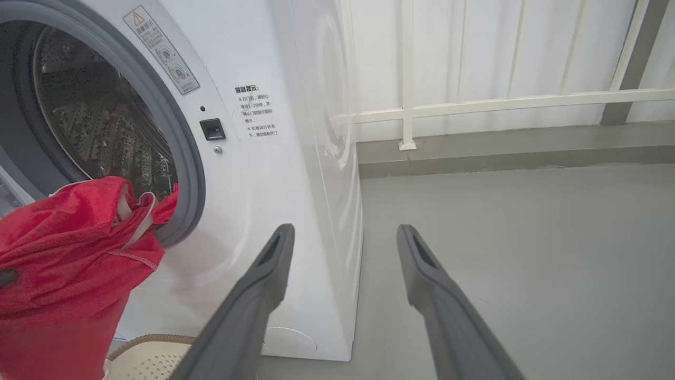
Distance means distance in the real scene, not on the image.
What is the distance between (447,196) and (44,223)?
0.986m

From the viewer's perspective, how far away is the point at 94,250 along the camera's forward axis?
0.280 m

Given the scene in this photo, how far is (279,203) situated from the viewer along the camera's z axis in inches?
11.52

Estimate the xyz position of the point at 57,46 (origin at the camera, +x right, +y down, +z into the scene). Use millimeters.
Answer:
(-437, -255, 380)

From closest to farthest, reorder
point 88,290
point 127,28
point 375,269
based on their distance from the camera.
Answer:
1. point 127,28
2. point 88,290
3. point 375,269

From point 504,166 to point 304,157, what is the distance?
103.5 cm

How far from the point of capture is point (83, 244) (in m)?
0.271

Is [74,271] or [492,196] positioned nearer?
[74,271]

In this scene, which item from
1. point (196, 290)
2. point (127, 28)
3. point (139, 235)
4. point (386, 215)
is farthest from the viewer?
point (386, 215)

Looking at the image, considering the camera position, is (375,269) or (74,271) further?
(375,269)

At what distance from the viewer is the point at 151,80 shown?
25.5 centimetres

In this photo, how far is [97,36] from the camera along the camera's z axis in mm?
236

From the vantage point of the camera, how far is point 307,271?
348 mm

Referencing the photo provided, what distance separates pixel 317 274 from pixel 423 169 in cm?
86.3

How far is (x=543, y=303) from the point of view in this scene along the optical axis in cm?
54.4

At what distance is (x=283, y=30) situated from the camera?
0.217 meters

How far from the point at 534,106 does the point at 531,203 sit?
47.6 centimetres

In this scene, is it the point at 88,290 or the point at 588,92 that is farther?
the point at 588,92

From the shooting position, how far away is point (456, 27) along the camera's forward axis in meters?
0.973

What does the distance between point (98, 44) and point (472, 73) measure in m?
1.194

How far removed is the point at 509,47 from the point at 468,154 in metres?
0.435

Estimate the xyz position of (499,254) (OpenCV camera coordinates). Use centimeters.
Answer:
(43.5, 12.0, 67.8)

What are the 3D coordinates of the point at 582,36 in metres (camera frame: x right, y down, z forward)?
(0.866, -0.605, 0.852)
